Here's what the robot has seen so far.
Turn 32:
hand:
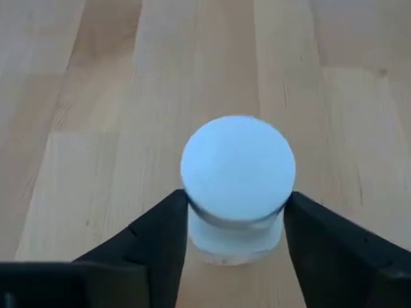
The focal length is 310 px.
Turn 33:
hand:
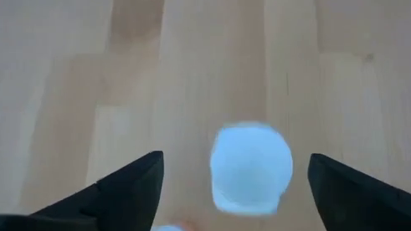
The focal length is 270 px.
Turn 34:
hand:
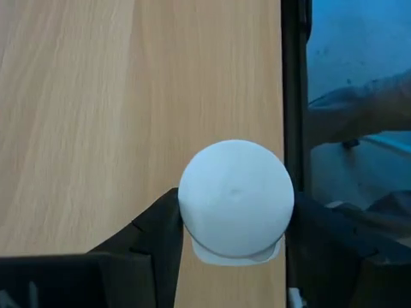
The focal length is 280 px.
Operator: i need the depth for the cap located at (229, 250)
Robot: About 8.9 centimeters
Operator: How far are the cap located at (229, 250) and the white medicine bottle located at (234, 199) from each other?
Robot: About 1.7 centimeters
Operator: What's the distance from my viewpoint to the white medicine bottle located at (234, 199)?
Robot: About 9.2 centimeters
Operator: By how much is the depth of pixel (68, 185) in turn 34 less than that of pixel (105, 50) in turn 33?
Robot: 6.6 centimeters
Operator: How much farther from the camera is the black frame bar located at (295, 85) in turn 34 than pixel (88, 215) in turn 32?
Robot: 4.1 centimeters
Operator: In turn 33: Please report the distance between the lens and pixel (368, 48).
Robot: About 23.3 centimeters
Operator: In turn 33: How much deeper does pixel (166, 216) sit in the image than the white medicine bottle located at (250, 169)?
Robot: About 7.5 centimeters
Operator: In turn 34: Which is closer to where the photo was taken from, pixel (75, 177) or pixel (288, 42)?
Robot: Pixel (75, 177)
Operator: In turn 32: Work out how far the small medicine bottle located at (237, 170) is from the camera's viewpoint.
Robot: About 10.2 centimeters
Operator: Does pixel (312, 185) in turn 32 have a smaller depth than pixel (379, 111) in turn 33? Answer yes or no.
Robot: Yes
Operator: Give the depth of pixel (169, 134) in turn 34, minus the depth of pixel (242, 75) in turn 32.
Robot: -3.3 centimeters
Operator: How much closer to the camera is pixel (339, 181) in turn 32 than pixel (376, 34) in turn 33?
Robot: 5.0 centimeters
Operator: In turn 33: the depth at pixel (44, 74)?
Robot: About 24.1 centimeters
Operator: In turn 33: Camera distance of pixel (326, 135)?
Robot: About 21.3 centimeters
